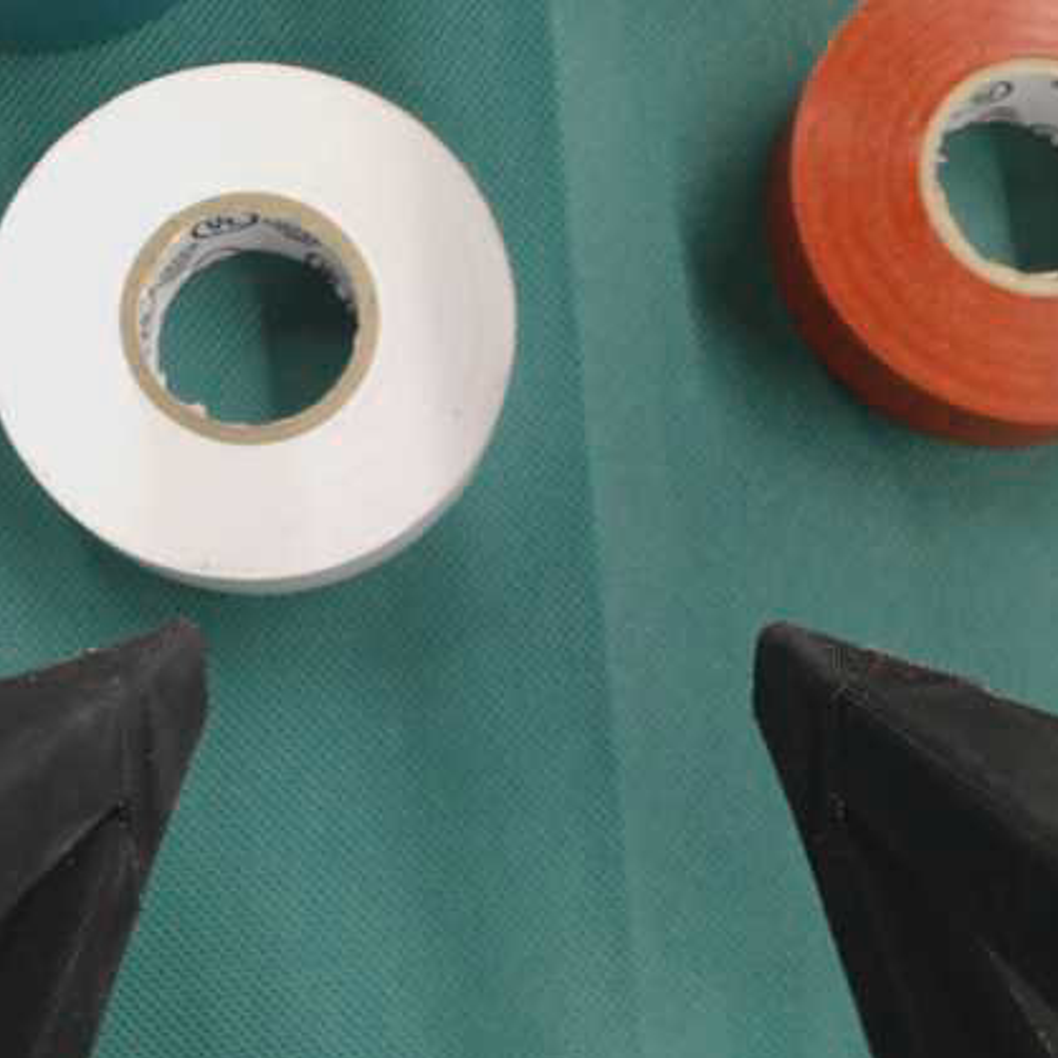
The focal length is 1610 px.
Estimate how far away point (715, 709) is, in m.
0.24
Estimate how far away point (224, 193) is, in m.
0.23
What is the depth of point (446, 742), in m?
0.24
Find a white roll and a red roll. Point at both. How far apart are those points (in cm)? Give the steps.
White roll: pixel (206, 165), depth ≈ 23.1 cm
Red roll: pixel (978, 353), depth ≈ 23.1 cm
Difference in the image plane ≈ 11.4 cm
Depth difference = 23.1 - 23.1 = 0.0 cm
Straight-line distance = sqrt(difference in the image plane^2 + depth difference^2) = sqrt(11.4^2 + 0.0^2) = 11.4 cm
